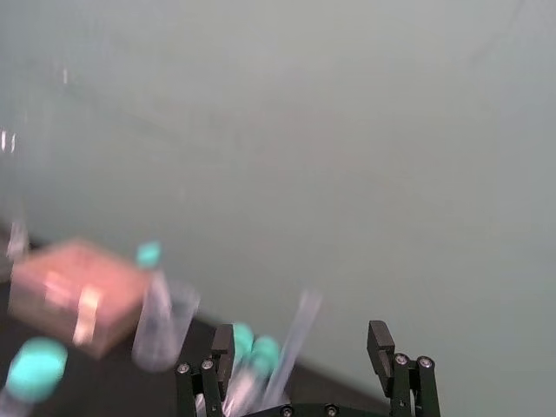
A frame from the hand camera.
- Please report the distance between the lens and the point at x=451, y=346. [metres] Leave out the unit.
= 0.537
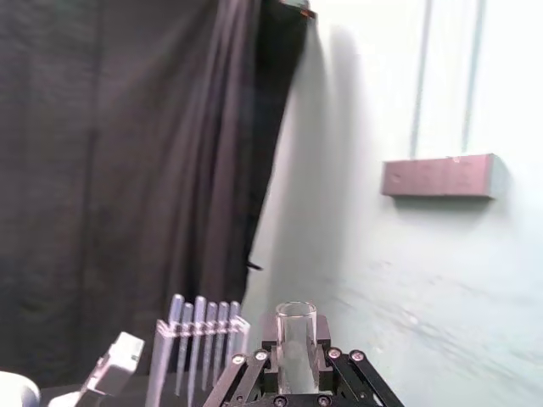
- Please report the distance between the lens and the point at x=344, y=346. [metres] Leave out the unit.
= 0.976
